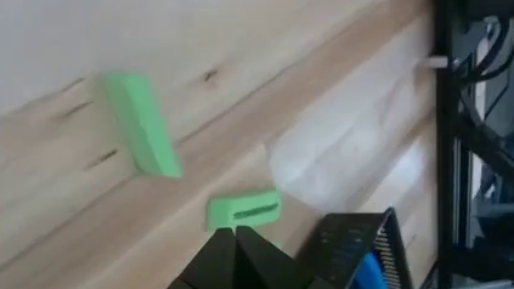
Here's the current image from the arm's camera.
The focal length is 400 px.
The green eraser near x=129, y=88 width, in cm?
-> 2.1 centimetres.
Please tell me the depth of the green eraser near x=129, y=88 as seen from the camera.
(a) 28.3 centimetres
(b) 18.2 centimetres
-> (b) 18.2 centimetres
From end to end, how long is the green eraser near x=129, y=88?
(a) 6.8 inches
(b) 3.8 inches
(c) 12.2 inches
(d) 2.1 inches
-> (d) 2.1 inches
